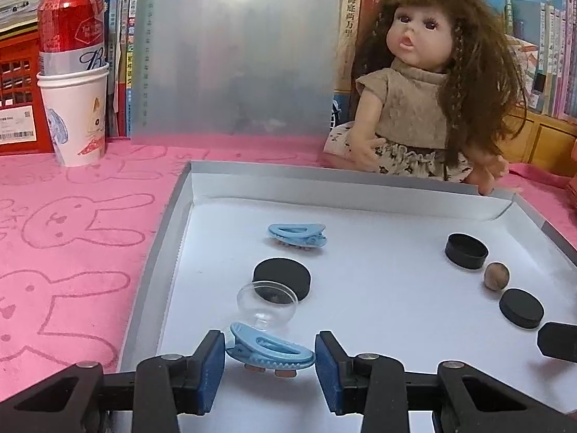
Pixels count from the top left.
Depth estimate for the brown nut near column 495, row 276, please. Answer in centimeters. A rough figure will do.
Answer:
Approx. 23 cm
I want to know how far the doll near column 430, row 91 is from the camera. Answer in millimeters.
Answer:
Approx. 337 mm
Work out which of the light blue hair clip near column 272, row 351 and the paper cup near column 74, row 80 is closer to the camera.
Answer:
The light blue hair clip
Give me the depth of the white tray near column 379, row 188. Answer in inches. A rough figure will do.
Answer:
Approx. 12 in
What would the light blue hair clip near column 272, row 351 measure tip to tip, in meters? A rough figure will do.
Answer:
Approx. 0.03 m
